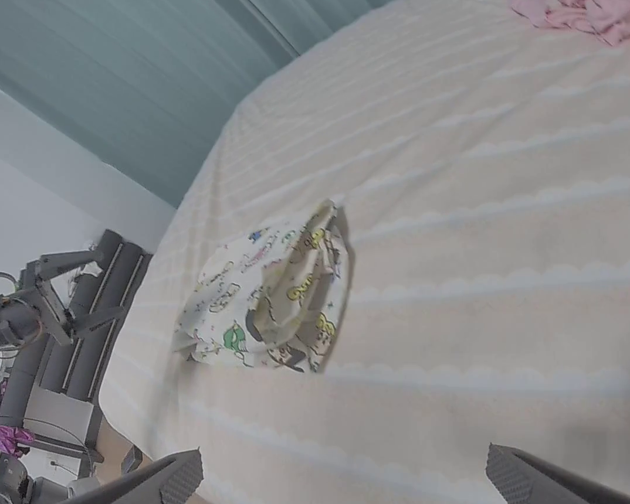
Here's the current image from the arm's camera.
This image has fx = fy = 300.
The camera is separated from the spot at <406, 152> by 37.7cm.
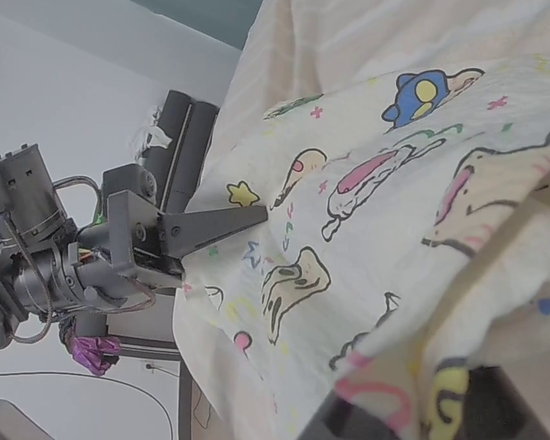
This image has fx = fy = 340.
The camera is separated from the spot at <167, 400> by 229.7cm.
